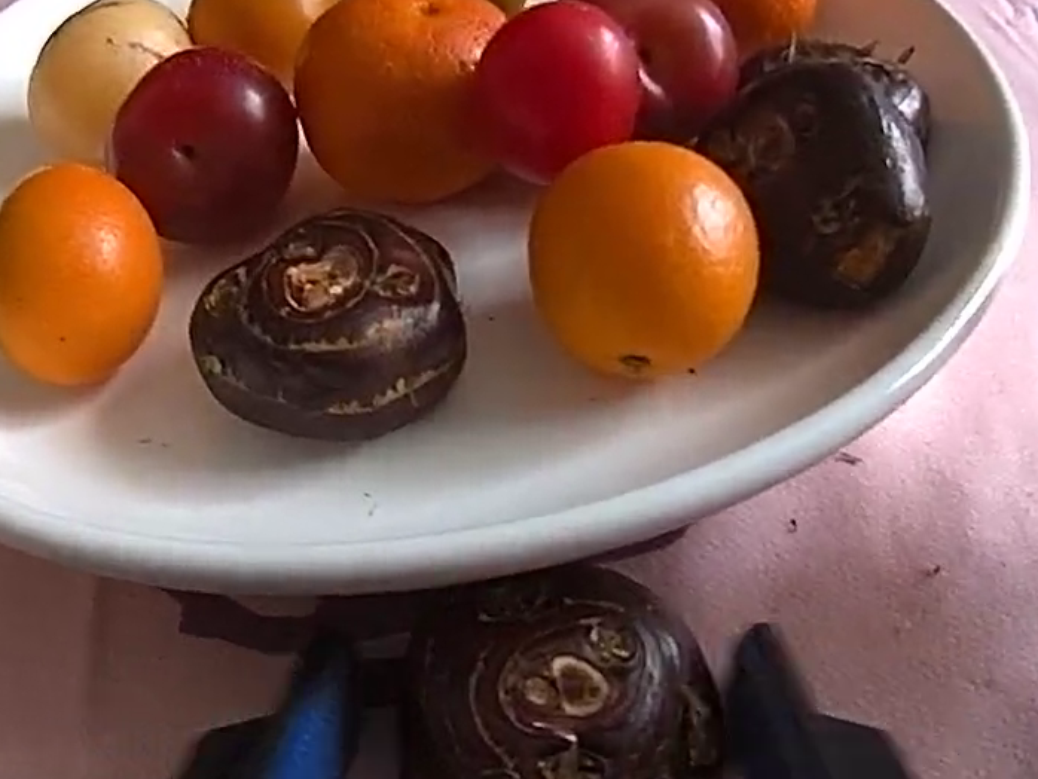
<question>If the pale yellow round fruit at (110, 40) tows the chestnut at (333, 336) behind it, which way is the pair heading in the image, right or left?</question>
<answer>left</answer>
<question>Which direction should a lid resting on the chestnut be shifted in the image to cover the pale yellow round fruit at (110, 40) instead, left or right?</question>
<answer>left</answer>
